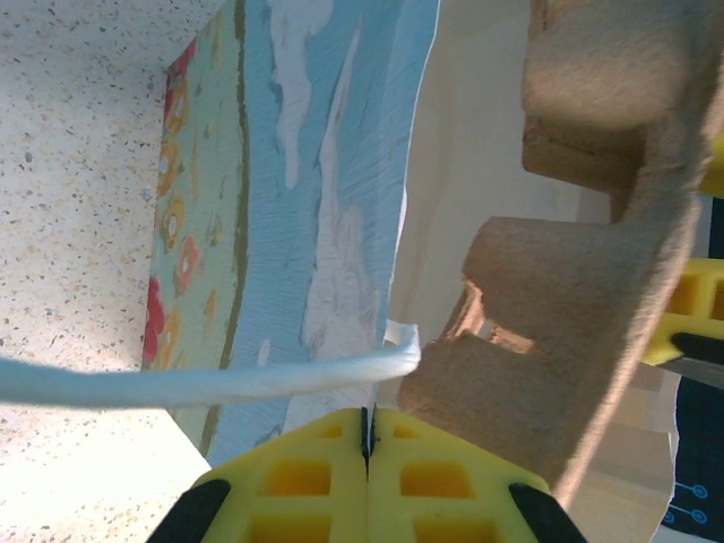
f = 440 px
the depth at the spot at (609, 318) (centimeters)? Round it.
~9 cm
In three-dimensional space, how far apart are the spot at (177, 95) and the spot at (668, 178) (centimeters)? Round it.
~26 cm
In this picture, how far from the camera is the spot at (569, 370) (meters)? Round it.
~0.09 m
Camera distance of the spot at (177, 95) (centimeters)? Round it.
~27 cm
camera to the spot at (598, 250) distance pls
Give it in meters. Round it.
~0.10 m
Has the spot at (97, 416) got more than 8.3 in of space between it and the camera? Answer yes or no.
yes
